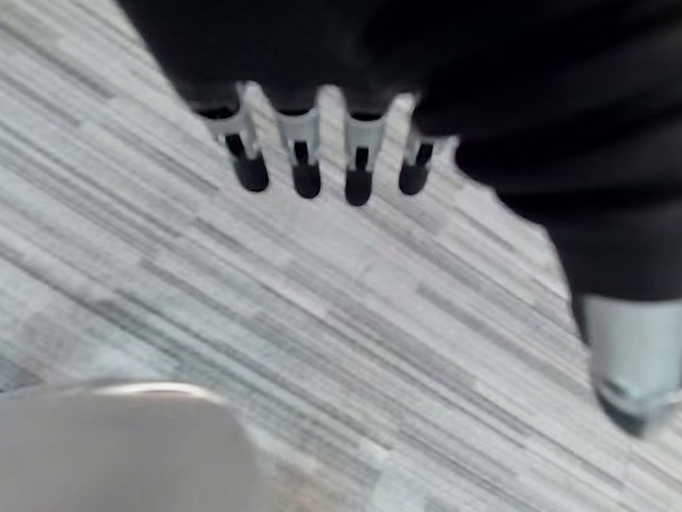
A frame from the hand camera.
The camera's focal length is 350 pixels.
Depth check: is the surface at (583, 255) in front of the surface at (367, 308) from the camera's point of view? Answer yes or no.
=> yes
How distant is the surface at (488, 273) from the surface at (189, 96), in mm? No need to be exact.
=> 734
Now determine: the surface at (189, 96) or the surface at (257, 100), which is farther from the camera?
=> surface at (257, 100)
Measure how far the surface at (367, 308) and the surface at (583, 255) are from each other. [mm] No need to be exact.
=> 529
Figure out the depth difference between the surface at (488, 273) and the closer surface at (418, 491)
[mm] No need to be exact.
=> 154
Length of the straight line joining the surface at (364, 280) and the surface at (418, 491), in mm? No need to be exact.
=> 362
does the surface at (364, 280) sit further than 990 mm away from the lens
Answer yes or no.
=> no
